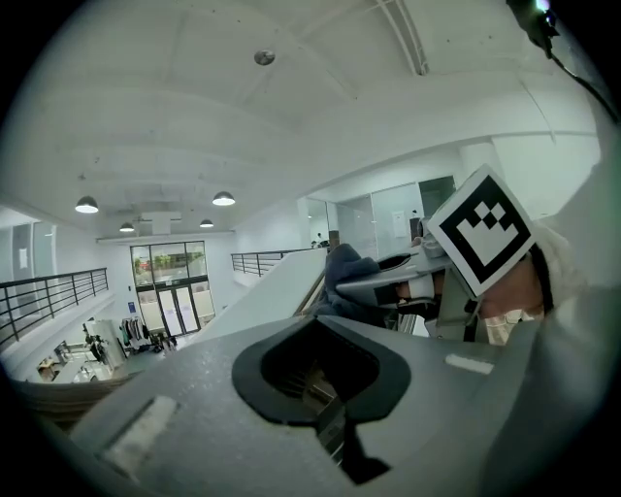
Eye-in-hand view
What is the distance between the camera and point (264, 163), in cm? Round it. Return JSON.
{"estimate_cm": 357}
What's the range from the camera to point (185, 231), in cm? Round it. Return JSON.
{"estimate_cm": 514}
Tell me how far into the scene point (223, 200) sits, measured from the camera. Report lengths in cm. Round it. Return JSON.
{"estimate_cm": 285}
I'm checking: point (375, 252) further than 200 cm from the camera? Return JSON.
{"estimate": true}
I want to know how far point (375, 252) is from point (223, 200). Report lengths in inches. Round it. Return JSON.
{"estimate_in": 160}
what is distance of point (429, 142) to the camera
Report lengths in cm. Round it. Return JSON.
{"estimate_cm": 134}
